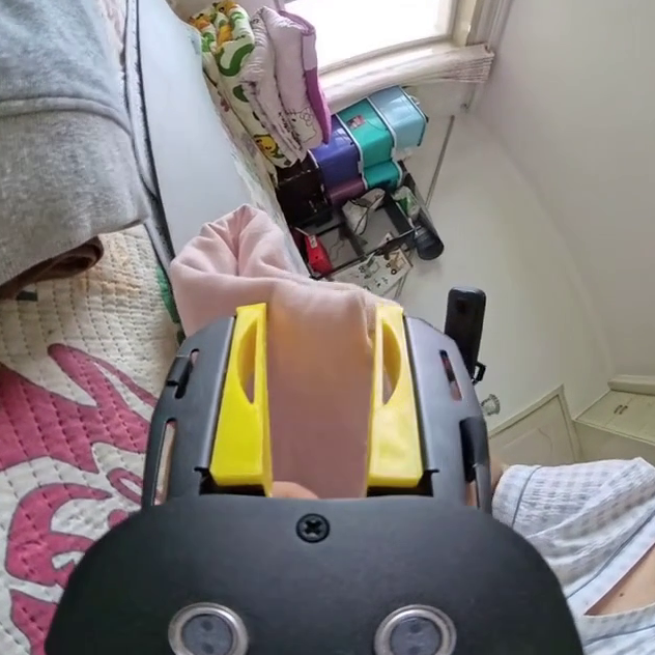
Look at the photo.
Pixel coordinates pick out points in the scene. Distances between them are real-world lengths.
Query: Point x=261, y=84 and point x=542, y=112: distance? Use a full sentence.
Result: The estimated distance from point x=542, y=112 to point x=261, y=84 is 2.78 metres.
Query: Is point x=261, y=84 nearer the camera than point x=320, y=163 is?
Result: yes
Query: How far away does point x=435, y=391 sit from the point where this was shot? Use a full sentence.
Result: From the lens, point x=435, y=391 is about 0.08 metres away.
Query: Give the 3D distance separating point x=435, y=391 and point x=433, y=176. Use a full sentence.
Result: The actual distance between point x=435, y=391 and point x=433, y=176 is close to 3.70 metres.
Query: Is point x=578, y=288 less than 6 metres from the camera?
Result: yes
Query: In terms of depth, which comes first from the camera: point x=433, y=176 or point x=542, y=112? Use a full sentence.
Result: In the depth comparison of point x=433, y=176 and point x=542, y=112, the closer one is point x=542, y=112.
